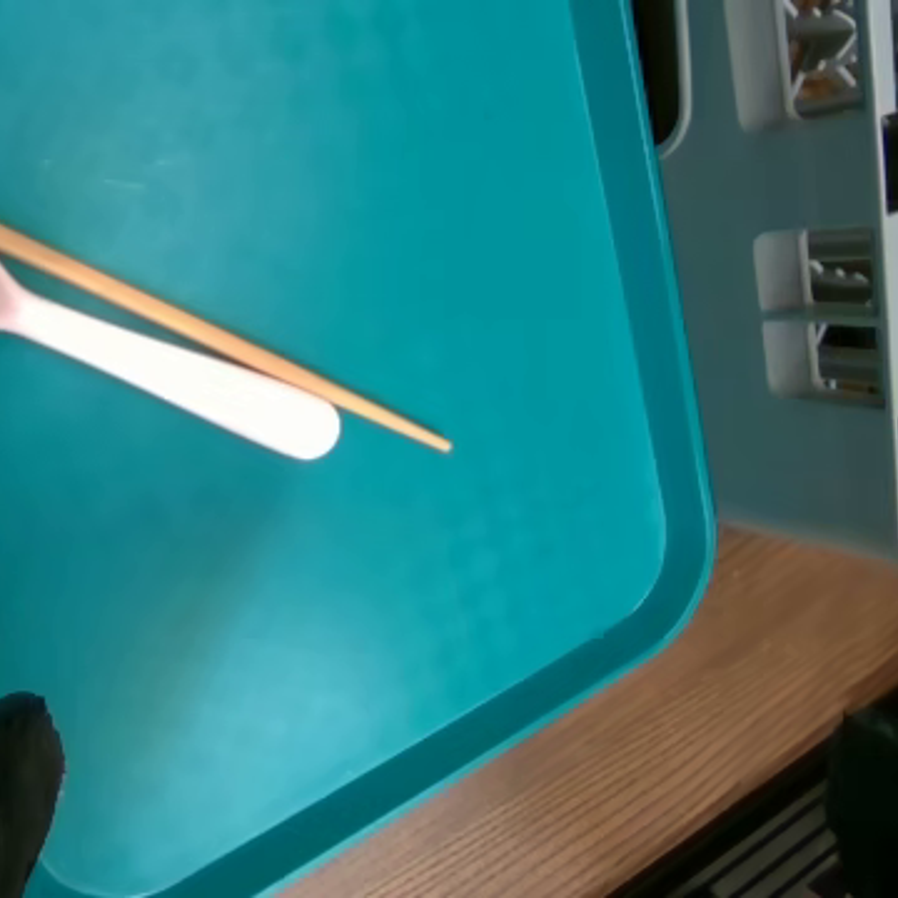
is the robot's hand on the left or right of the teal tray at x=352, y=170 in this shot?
Right.

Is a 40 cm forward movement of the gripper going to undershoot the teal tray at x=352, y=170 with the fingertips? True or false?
False.

